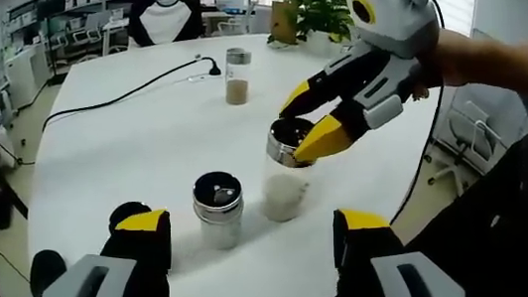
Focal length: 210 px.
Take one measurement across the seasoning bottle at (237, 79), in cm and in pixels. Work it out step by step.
Physical span ≈ 12.8 cm
Opposite edges: (236, 104), (239, 48)
Span in the image = √((239 − 236)² + (104 − 48)²) = 56 px
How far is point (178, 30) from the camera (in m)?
1.08
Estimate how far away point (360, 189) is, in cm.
28.6
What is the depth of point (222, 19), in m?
2.88
